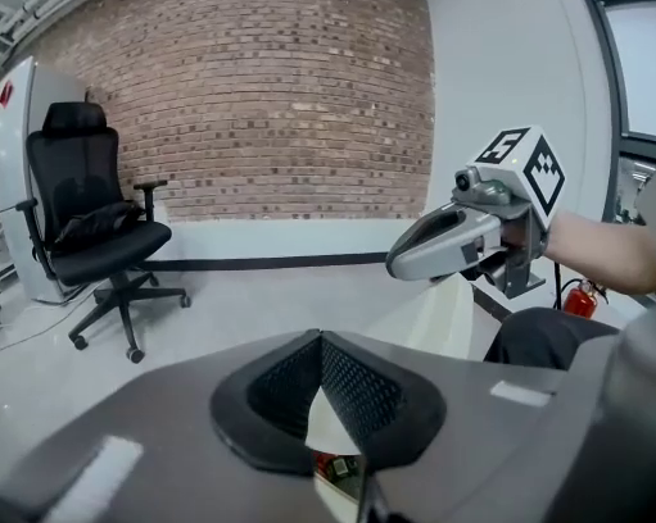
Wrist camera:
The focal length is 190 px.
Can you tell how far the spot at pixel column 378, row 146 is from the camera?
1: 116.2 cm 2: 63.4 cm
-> 1
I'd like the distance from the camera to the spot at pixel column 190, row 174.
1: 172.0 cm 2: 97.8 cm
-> 2
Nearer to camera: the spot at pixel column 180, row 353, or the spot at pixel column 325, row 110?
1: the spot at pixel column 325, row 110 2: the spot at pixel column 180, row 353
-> 2
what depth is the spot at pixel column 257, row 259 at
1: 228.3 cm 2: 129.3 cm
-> 2
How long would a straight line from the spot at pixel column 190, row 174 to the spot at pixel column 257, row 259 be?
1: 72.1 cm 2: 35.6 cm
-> 1
